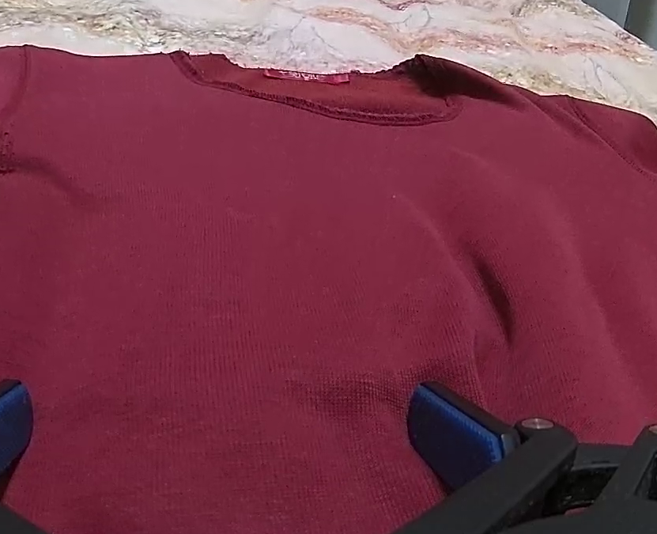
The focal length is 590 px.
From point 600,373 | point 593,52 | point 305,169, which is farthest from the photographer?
point 593,52

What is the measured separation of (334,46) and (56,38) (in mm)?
233

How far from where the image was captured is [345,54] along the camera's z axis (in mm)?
460

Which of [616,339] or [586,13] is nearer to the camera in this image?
[616,339]

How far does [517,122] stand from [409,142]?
9.7 cm

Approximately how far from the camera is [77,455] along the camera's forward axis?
115mm

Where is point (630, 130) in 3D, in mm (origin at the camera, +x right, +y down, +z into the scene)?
(210, -89, 357)

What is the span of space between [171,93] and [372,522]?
249mm

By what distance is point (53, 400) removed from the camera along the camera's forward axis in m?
0.13

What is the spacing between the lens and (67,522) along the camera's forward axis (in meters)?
0.10

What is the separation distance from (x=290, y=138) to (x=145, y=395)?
0.549 feet

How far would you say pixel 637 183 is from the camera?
11.59 inches

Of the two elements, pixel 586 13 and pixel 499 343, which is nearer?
pixel 499 343

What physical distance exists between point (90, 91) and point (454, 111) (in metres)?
0.22

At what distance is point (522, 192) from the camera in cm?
25.7

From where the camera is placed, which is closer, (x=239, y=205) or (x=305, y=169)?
(x=239, y=205)

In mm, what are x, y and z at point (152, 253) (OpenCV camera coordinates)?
(-54, -4, 176)

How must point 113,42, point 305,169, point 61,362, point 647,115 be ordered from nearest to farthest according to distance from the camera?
point 61,362, point 305,169, point 113,42, point 647,115

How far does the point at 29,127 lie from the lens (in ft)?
0.75

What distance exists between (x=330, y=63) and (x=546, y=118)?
164mm

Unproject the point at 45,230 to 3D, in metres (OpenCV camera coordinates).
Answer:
(-0.091, -0.012, 0.174)

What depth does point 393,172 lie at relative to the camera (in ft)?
0.86

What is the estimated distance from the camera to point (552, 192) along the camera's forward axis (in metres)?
0.26
